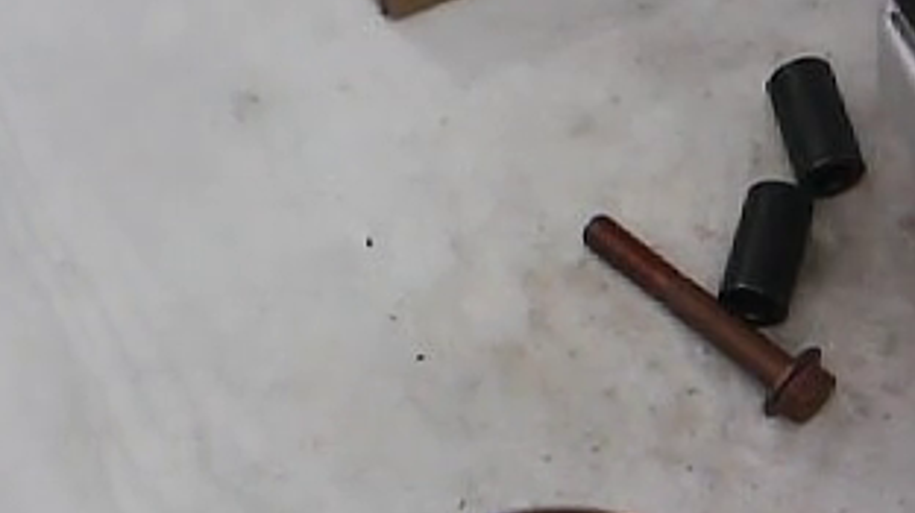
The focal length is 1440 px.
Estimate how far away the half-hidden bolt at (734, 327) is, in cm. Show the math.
Physical size ≈ 6.3 cm
Edge pixels: (638, 238), (821, 408)
Size in the image = √((821 - 638)² + (408 - 238)²) = 250 px
Depth = focal length × physical size / size in the image = 1440 × 6.3 / 250 = 36.3 cm
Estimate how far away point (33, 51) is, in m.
0.389
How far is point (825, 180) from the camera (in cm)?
37.4
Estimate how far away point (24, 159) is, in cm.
37.2
